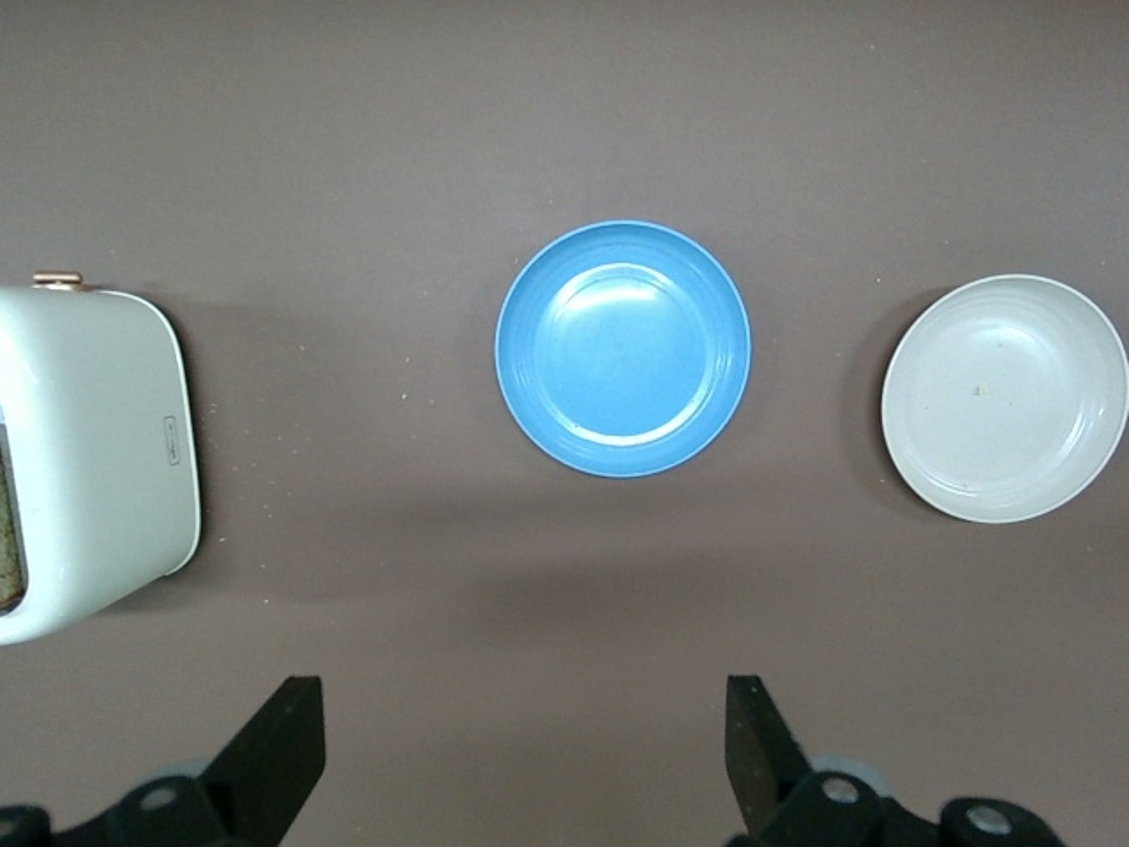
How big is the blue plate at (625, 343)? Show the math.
Actual size ≈ 19.8 cm
Opposite edges: (623, 221), (623, 475)
Size in pixels = 475 - 221 = 254 px
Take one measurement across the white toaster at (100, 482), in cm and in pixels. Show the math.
Actual size ≈ 22.5 cm
Opposite edges: (100, 290), (100, 607)
Size in pixels = 607 - 290 = 317 px
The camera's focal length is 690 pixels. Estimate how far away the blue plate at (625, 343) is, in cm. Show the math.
Depth = focal length * actual size / size in pixels = 690 * 19.8 / 254 = 53.8 cm
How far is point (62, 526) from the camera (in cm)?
41.2
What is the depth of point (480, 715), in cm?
59.5
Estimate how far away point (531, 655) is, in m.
0.588
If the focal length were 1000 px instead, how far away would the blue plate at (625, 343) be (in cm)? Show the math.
Depth = focal length * actual size / size in pixels = 1000 * 19.8 / 254 = 78.0 cm
